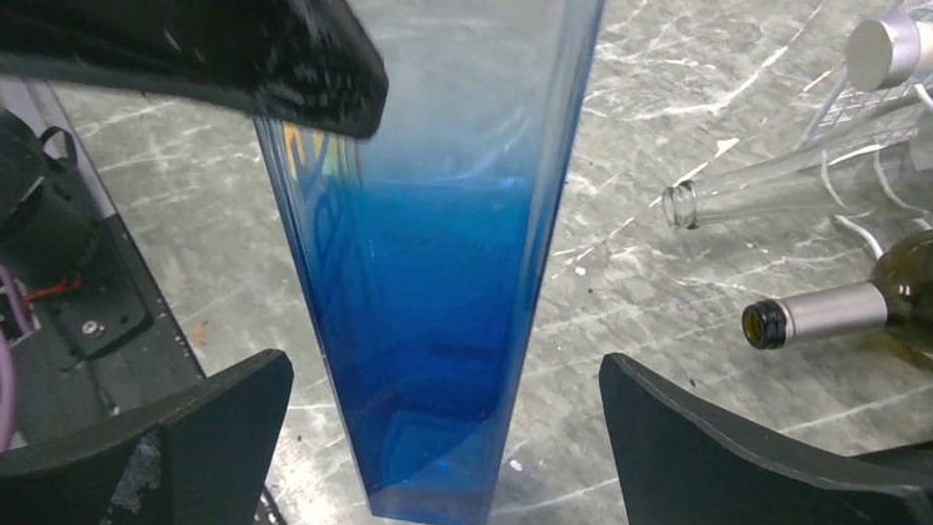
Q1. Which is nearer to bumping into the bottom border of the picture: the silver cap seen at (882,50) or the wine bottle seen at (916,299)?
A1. The wine bottle.

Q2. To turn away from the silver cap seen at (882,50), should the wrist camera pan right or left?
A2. Left.

